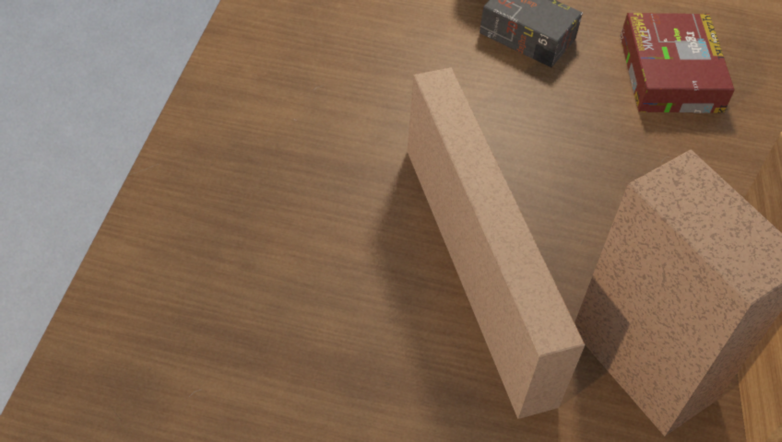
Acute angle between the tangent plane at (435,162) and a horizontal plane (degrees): 90
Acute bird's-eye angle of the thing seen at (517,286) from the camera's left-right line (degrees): 73
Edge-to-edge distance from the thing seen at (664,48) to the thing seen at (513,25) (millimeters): 39
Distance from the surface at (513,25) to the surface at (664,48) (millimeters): 123
